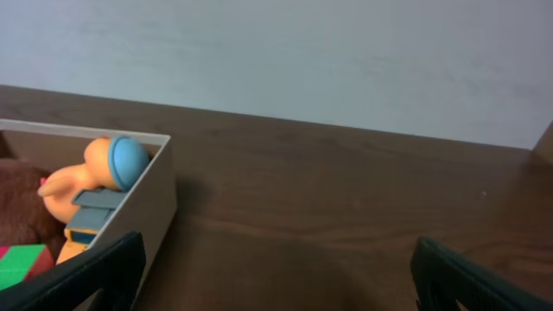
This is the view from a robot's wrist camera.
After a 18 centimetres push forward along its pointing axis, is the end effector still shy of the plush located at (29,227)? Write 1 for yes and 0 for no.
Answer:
0
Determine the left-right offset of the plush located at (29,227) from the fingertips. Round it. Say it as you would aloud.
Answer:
left: twenty centimetres
